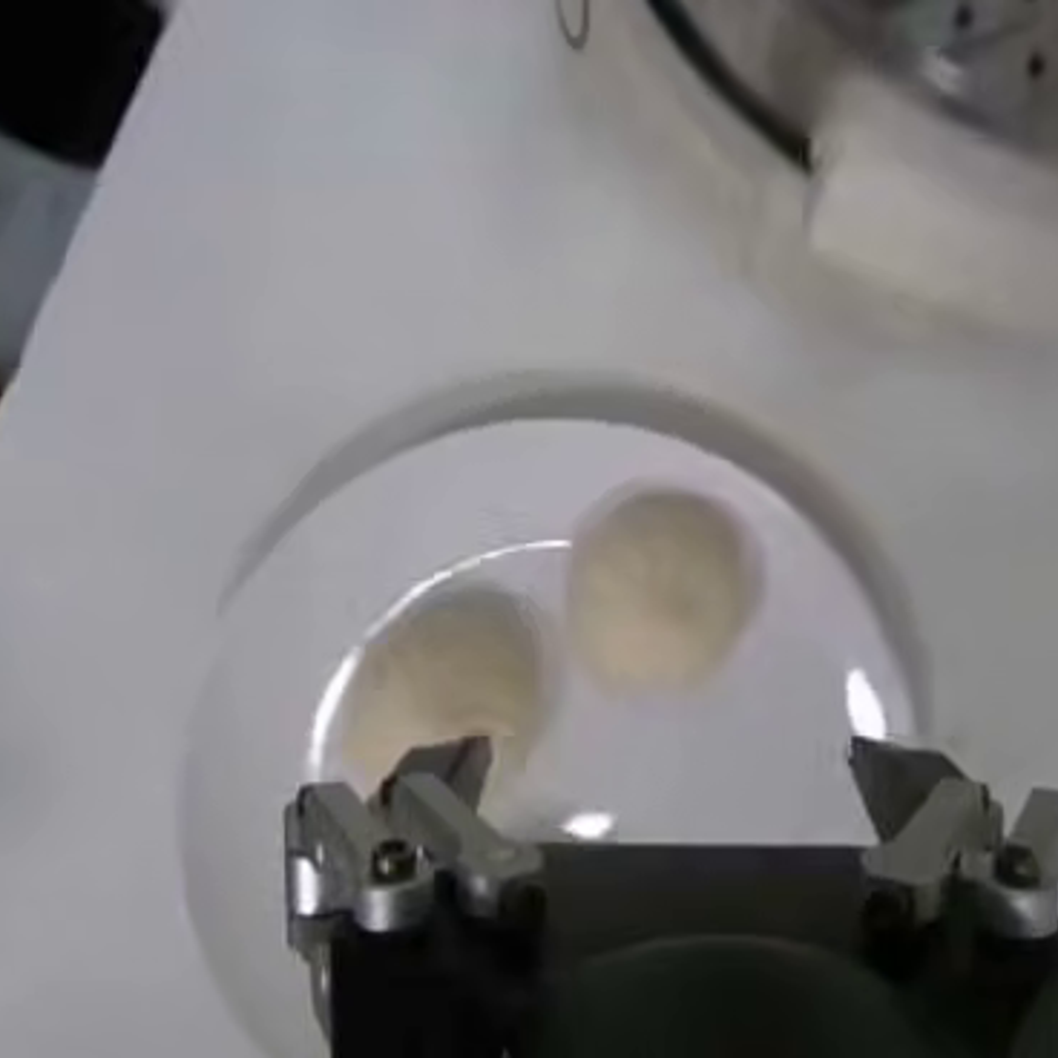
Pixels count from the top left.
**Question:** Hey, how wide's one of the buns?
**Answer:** Looks like 8.0 cm.

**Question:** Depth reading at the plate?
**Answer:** The camera is 37.0 cm from the plate.

